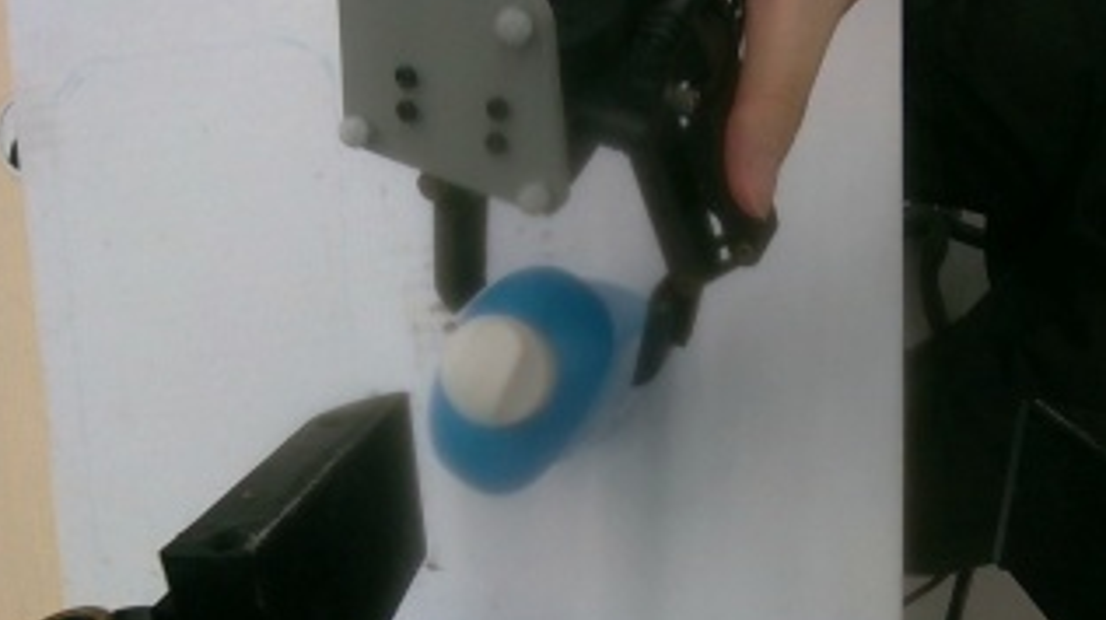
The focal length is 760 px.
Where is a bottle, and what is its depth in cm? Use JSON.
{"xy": [530, 380], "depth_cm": 22.1}
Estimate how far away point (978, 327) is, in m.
0.524
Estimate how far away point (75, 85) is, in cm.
44.0
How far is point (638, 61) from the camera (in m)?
0.171
